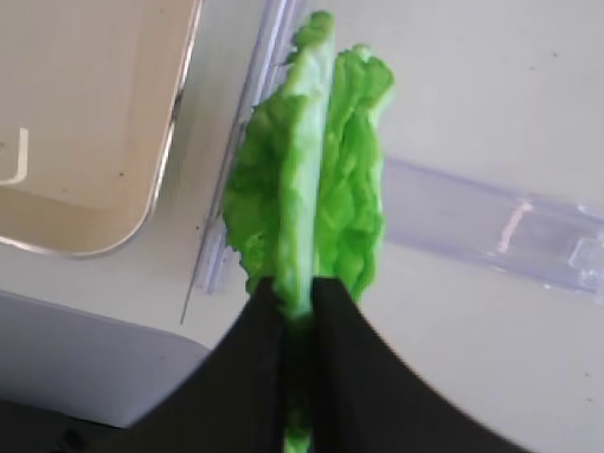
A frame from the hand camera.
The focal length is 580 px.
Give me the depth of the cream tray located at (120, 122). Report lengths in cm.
21.9 centimetres

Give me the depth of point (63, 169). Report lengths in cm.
22.5 centimetres

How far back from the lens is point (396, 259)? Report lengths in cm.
24.4 centimetres

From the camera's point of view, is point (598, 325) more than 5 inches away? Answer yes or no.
yes

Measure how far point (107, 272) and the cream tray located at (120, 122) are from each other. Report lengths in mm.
65 millimetres

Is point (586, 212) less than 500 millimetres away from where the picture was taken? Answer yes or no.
yes

